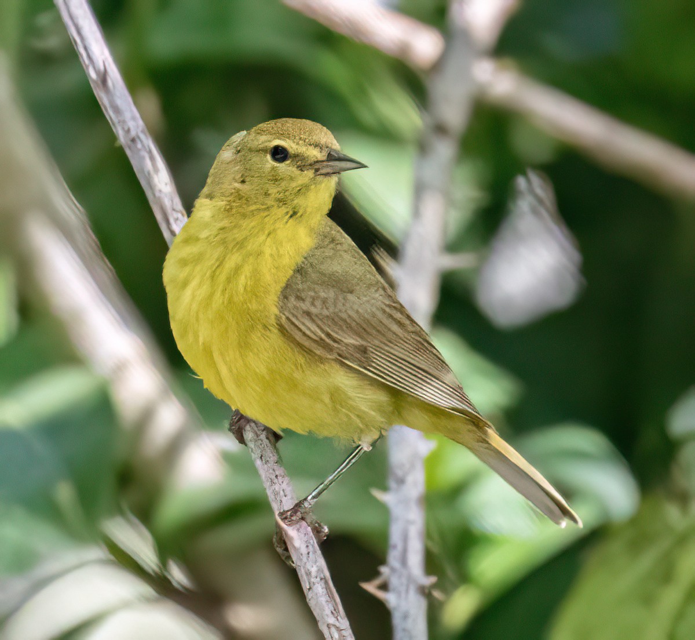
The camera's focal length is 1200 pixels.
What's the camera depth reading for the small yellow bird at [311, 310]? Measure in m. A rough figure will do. 0.27 m
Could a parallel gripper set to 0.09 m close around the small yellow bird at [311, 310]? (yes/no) Yes
